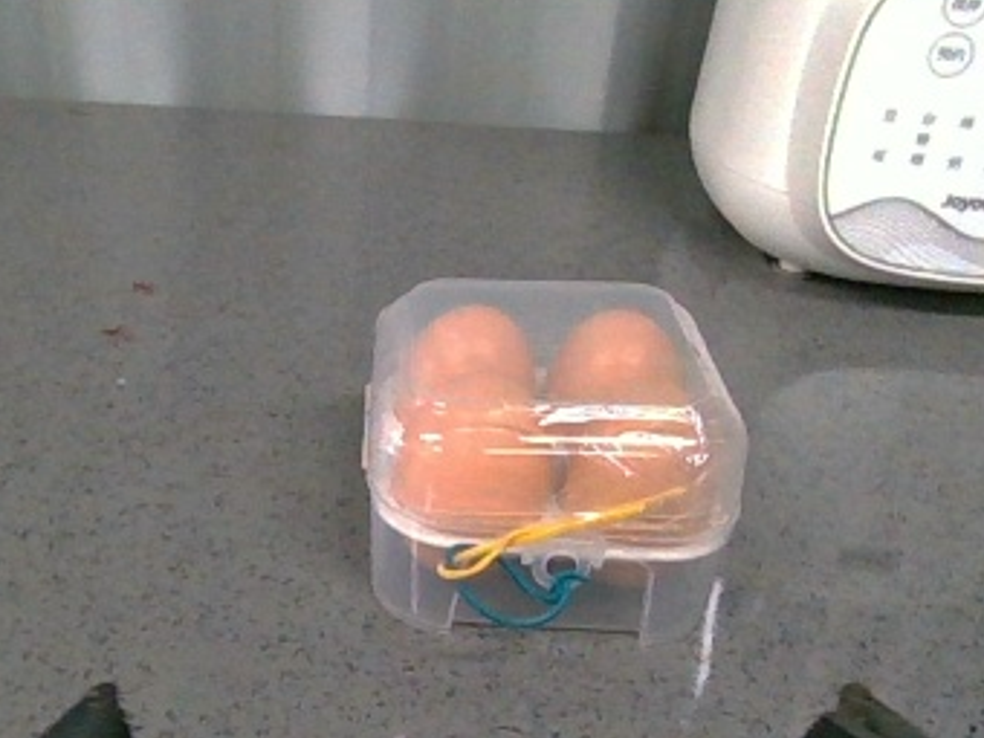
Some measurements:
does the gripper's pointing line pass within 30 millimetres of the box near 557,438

No

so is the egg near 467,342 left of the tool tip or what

No

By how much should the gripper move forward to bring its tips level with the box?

188 millimetres

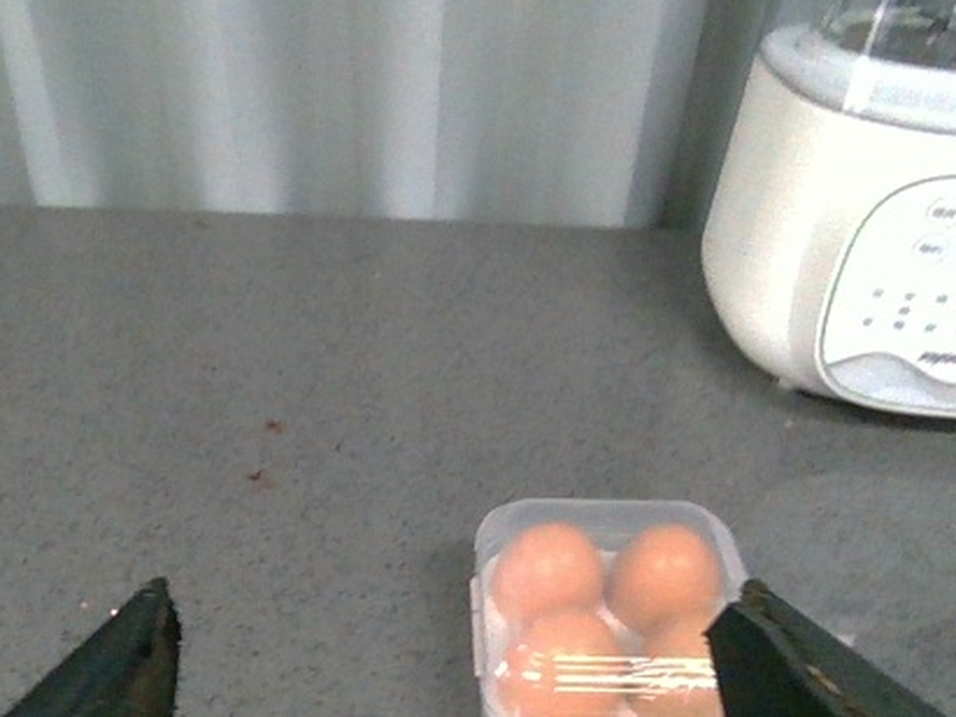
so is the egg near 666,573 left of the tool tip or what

No

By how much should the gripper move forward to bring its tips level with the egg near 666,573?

193 millimetres

